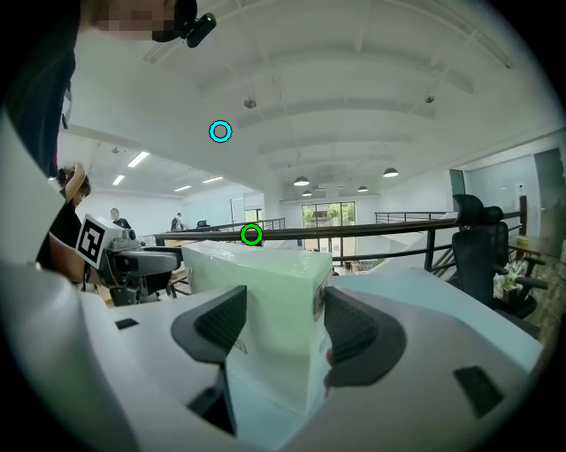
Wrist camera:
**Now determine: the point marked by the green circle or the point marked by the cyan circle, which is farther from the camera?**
The point marked by the cyan circle.

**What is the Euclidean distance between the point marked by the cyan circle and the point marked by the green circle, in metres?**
3.12 metres.

